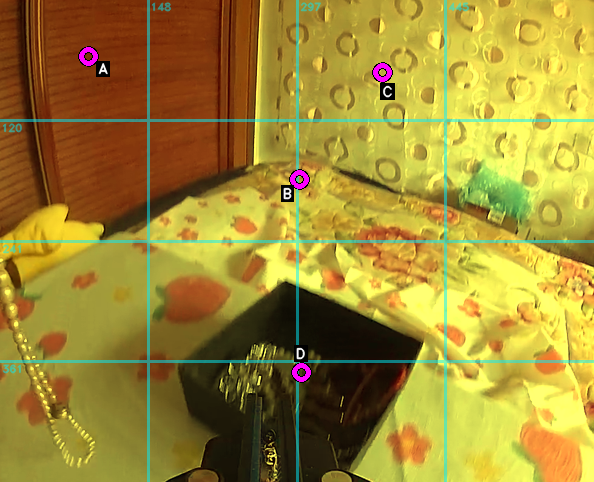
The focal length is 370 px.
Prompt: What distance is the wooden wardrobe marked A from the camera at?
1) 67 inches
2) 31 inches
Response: 2) 31 inches

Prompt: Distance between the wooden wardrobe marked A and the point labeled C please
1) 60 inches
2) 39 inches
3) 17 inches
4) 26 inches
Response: 1) 60 inches

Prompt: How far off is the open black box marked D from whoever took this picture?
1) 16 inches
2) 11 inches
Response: 2) 11 inches

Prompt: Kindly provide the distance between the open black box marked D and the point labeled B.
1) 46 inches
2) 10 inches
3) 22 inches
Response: 1) 46 inches

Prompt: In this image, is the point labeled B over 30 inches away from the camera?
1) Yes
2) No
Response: 1) Yes

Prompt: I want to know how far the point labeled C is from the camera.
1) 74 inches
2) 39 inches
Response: 1) 74 inches

